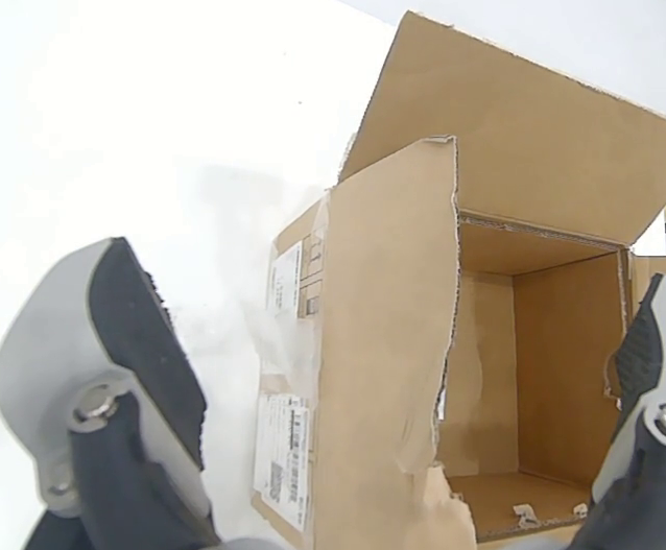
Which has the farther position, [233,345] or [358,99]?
[358,99]

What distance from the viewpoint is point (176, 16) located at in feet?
1.584

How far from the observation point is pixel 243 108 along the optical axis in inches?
19.47

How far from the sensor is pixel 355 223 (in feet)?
0.996

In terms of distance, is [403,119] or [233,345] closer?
[403,119]

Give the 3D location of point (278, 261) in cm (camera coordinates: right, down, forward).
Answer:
(-4.9, -1.3, 46.2)

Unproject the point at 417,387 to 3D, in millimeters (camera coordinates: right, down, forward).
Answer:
(39, 52, 229)

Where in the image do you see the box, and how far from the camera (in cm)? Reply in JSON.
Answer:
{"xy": [376, 285], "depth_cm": 27.4}

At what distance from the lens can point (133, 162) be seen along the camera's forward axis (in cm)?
45.0

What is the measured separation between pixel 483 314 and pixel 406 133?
0.306m

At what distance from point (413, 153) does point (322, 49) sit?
1.122ft

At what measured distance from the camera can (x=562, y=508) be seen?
0.391 metres

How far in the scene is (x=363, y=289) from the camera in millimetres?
284

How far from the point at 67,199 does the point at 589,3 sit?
1983mm

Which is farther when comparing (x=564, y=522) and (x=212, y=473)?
(x=212, y=473)

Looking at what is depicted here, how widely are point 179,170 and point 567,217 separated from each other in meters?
0.345

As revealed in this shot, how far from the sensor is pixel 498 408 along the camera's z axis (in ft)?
1.792

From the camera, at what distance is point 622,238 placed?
1.424 feet
